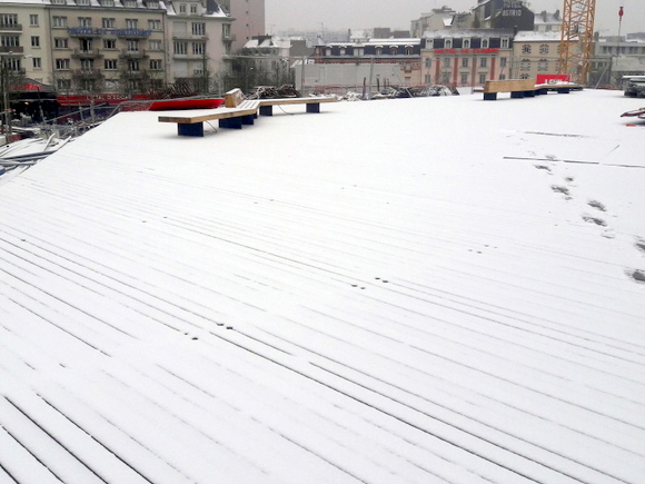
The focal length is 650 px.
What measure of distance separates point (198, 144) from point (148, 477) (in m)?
8.40

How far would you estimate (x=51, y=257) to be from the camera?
494 centimetres

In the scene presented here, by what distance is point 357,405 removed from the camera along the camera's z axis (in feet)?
9.50

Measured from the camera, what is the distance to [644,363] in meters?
3.26

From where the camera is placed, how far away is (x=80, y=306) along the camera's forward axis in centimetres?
400

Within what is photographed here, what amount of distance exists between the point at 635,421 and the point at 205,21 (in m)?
55.9

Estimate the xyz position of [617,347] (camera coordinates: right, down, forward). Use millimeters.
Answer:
(1520, 543, 3430)

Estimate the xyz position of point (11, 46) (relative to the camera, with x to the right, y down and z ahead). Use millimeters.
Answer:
(-22615, -14238, 45788)

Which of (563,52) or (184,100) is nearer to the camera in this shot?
(184,100)

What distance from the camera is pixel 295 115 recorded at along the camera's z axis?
15831 mm

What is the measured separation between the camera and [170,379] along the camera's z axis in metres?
3.11

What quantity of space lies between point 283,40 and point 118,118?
60523 millimetres

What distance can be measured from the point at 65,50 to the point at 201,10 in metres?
12.2

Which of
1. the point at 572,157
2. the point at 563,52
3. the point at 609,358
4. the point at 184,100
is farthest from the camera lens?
the point at 563,52

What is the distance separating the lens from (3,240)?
17.9 feet

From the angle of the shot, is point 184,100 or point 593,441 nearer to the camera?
point 593,441

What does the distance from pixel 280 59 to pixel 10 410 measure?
193 feet

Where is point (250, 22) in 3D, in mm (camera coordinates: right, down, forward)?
(-7881, -24056, 70116)

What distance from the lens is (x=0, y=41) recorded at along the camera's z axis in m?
45.4

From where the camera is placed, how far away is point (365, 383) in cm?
308

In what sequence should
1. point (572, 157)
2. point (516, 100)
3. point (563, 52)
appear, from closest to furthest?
point (572, 157), point (516, 100), point (563, 52)

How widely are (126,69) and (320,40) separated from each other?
31.1m

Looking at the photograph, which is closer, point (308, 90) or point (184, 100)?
point (184, 100)
